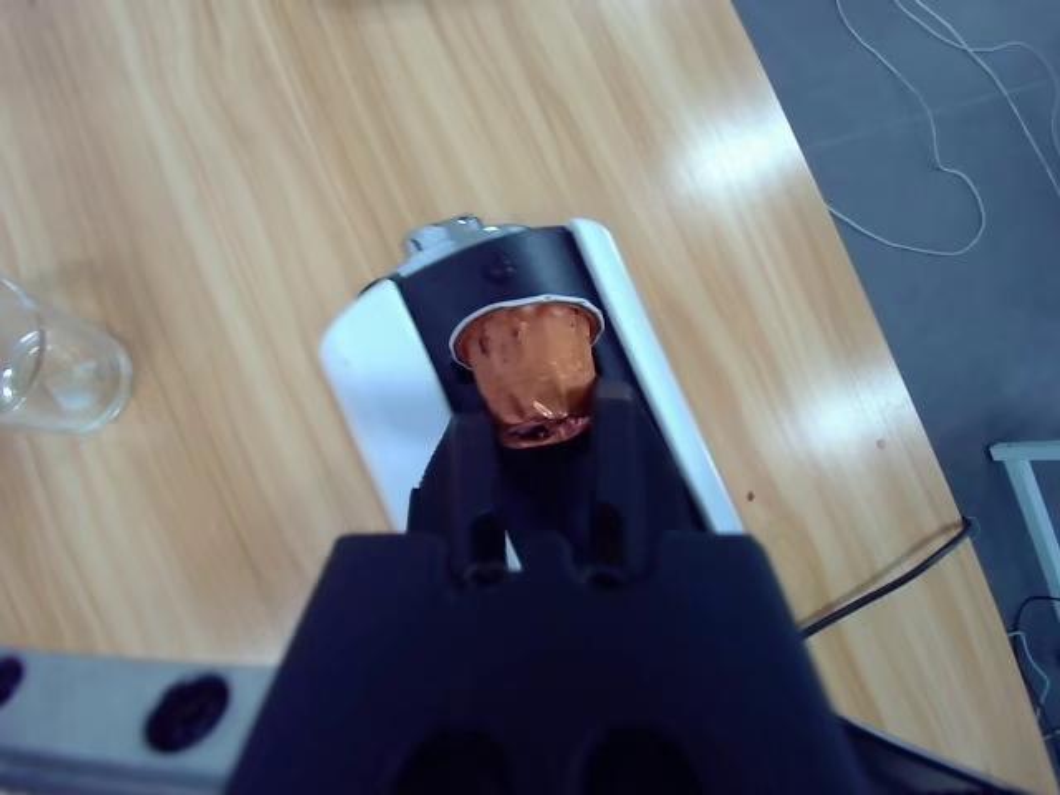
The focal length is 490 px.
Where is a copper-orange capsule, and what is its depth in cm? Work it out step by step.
Location: (527, 370)
Edge pixels: (523, 306), (541, 444)
Size in pixels = sqrt((541 - 523)^2 + (444 - 306)^2) = 139 px
True size: about 3.3 cm
Depth = focal length * true size / size in pixels = 490 * 3.3 / 139 = 11.6 cm
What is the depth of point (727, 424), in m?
0.385
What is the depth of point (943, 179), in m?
1.541
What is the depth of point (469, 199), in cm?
35.4
